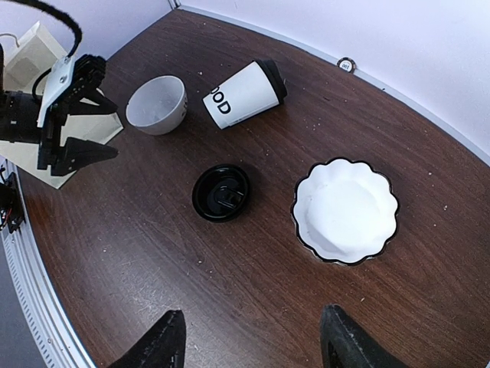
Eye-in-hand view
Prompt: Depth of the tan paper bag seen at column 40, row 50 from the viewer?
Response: approx. 26.8 cm

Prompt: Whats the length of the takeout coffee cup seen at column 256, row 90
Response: approx. 12.2 cm

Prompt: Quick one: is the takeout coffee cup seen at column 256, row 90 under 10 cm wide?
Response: yes

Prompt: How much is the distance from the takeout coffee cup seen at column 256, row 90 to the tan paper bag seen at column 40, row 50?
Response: approx. 34.8 cm

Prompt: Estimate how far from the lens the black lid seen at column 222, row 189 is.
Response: approx. 38.6 cm

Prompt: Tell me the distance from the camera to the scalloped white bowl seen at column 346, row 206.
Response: approx. 33.9 cm

